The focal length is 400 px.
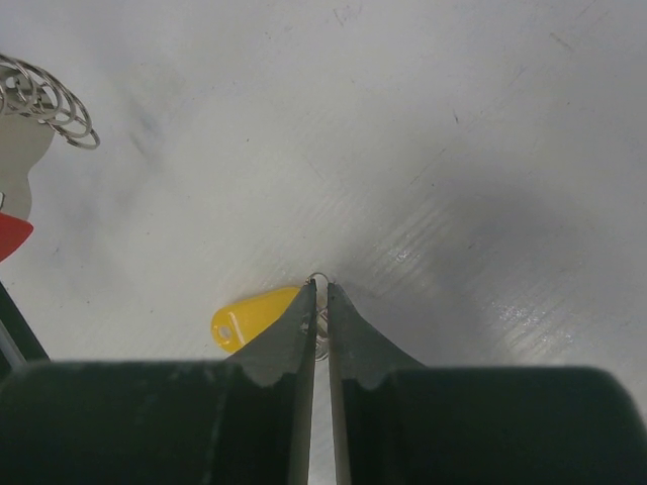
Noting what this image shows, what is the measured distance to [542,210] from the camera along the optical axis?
14.0 centimetres

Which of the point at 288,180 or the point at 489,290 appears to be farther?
the point at 288,180

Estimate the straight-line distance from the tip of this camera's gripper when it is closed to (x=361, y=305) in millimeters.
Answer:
20

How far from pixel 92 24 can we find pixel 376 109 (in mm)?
170

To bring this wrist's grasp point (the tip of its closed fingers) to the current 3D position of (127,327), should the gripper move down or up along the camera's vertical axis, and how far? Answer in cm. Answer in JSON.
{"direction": "down", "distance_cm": 2.3}

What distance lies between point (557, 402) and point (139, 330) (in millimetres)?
199

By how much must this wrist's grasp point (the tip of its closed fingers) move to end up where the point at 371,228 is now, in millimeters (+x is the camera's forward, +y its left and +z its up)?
(10, -20, 25)

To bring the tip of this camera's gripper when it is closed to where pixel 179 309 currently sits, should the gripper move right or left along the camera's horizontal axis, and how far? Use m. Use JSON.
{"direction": "left", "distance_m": 0.068}

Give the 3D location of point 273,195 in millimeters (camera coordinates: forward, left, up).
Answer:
(174, 23, 23)

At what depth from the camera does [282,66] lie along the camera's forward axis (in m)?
0.176

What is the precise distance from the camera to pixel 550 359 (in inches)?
5.41

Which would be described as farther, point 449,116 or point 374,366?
point 449,116

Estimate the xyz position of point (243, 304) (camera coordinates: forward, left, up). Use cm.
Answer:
(17.0, 3.5, -2.4)

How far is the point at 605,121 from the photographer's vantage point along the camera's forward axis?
135 mm

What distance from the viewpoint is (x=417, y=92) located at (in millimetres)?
156

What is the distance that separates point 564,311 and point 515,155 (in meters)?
0.059

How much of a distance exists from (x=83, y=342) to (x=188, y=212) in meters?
0.093

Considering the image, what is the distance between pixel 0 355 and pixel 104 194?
0.382ft

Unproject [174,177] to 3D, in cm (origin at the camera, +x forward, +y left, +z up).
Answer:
(19.1, 7.3, 3.4)

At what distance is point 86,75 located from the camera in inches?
8.39

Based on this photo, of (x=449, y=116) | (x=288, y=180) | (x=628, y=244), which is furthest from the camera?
(x=288, y=180)

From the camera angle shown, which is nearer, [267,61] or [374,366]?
[374,366]

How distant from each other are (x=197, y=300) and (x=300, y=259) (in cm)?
5.5

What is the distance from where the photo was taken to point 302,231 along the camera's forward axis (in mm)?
169

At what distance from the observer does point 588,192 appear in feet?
0.446

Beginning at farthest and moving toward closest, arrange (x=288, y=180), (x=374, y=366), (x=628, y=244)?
1. (x=288, y=180)
2. (x=628, y=244)
3. (x=374, y=366)

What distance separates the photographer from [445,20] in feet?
0.505
